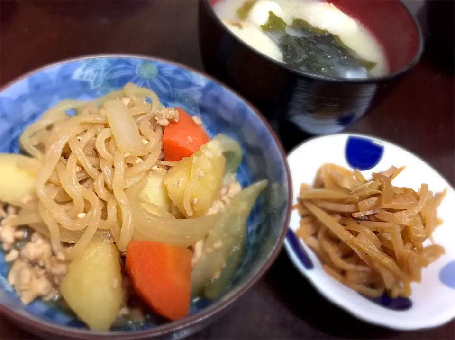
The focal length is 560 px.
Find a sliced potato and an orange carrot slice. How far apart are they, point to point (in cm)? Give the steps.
Sliced potato: pixel (94, 285), depth ≈ 24.9 cm
Orange carrot slice: pixel (160, 276), depth ≈ 25.4 cm
Difference across the image ≈ 2.9 cm
Depth difference = 25.4 - 24.9 = 0.5 cm
Straight-line distance = √(difference across the image² + depth difference²) = √(2.9² + 0.5²) = 2.9 cm
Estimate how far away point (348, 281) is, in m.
0.314
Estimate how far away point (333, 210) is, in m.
0.337
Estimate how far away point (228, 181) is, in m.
0.309
